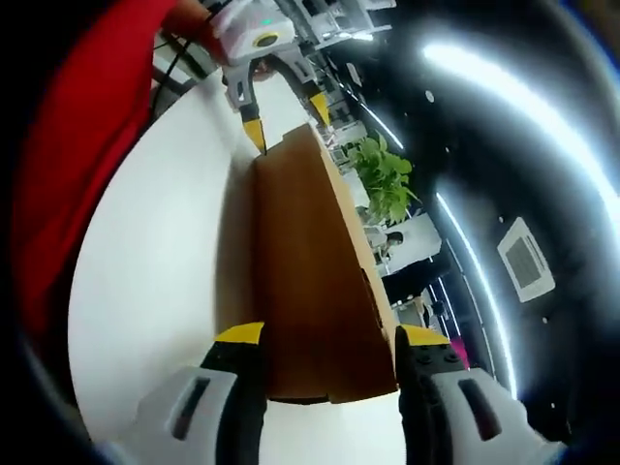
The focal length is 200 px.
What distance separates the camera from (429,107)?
2.563 m

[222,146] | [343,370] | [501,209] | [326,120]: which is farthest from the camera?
[501,209]

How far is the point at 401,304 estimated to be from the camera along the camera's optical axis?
235.9cm

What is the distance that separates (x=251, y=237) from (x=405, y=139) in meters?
4.999

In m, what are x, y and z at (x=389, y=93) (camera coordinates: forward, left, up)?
(3.529, -1.398, 3.155)

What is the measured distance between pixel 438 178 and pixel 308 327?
14.198ft

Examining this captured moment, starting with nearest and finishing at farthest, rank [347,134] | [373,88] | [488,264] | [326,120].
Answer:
[326,120], [488,264], [373,88], [347,134]

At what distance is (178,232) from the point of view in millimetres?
114

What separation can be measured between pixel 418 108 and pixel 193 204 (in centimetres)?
400.8

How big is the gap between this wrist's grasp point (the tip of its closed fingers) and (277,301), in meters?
0.054

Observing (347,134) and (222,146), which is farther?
(347,134)

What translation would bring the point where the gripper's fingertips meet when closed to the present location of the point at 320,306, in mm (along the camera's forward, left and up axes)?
(4, 15, 8)

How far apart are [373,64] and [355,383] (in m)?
5.199

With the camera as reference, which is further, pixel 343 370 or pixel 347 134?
pixel 347 134

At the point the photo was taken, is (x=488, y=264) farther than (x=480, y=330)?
No

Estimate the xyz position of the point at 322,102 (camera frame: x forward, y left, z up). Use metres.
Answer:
(0.215, 0.005, 0.168)

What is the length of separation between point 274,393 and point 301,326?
0.194ft

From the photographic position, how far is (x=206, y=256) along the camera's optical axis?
0.133 meters

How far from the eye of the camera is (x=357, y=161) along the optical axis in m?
0.780

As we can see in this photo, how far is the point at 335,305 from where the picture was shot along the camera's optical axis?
126 mm

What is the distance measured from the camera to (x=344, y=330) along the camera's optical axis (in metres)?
0.116

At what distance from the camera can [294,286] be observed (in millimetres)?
149

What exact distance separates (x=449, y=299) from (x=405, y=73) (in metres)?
5.091

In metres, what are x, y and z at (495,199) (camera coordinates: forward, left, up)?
(2.050, -2.315, 0.515)

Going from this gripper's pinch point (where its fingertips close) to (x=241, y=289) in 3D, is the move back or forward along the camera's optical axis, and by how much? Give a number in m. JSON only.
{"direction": "forward", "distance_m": 0.027}

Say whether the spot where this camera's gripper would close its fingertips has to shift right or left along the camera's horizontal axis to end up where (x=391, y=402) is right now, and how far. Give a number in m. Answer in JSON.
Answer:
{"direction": "right", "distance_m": 0.168}

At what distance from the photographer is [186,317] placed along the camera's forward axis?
95 mm
